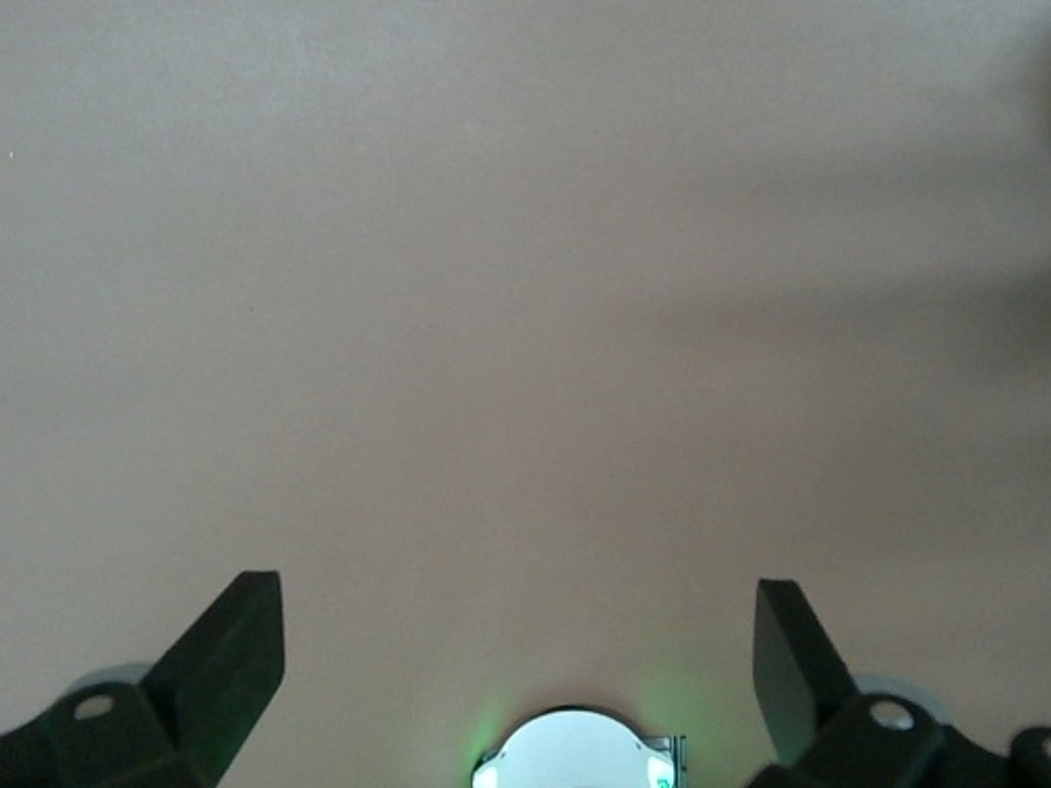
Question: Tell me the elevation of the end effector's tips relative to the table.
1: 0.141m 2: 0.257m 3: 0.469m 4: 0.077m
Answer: 3: 0.469m

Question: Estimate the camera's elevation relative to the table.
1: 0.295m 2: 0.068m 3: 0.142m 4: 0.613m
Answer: 4: 0.613m

